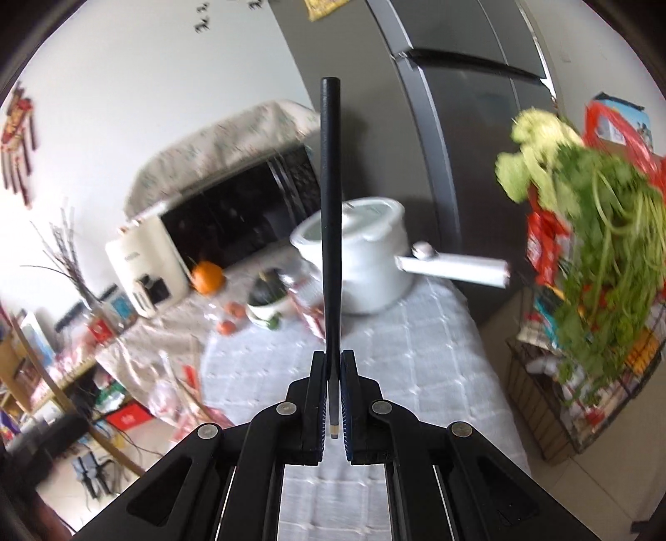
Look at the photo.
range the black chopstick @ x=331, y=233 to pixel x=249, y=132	628 millimeters
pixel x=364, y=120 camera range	602 millimeters
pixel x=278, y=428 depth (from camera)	65 millimeters
